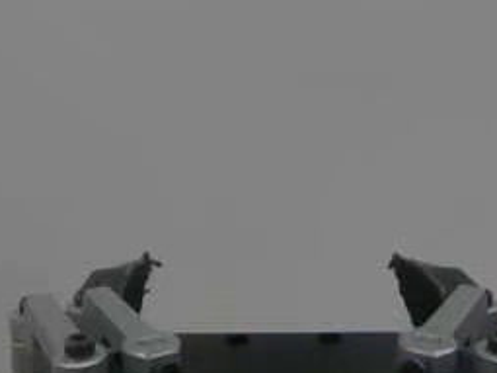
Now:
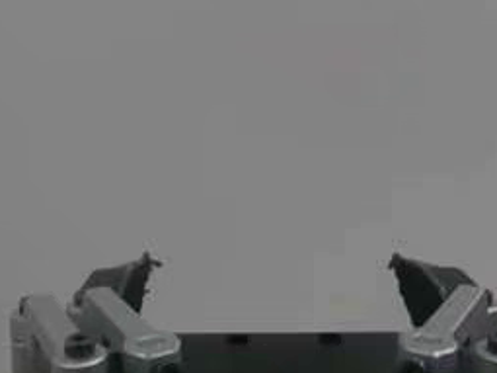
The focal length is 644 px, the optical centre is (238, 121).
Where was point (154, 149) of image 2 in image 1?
[205, 117]
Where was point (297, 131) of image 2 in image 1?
[349, 101]
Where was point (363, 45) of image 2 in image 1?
[419, 14]
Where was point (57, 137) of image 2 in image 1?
[108, 104]
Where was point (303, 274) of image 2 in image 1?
[352, 245]
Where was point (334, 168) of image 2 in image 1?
[386, 139]
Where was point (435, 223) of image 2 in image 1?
[489, 196]
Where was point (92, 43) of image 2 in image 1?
[144, 10]
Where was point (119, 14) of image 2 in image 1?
out of view
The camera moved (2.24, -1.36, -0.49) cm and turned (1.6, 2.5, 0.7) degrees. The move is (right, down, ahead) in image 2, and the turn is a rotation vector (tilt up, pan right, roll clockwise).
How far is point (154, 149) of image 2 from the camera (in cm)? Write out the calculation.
Match in image 1: (205, 117)
Lens distortion: small
Without the rotation = (205, 117) rotated by (-1.6, -2.5, -0.7) degrees = (177, 136)
Parallax in x = 177 - 154 = 23 px
Pixels from centre = 177 - 238 = -61 px
Depth = (focal length × move right - pixels from centre × move ahead) / parallax = (644 × 2.24 - (-61) × (-0.49)) / 23 = (1442.56 - 29.89) / 23 = 1412.67 / 23 = 61.4 cm
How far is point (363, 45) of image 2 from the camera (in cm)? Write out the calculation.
Match in image 1: (419, 14)
Lens distortion: small
Without the rotation = (419, 14) rotated by (-1.6, -2.5, -0.7) degrees = (387, 31)
Parallax in x = 387 - 363 = 24 px
Pixels from centre = 387 - 238 = 149 px
Depth = (focal length × move right - pixels from centre × move ahead) / parallax = (644 × 2.24 - 149 × (-0.49)) / 24 = (1442.56 - (-73.01)) / 24 = 1515.57 / 24 = 63.1 cm
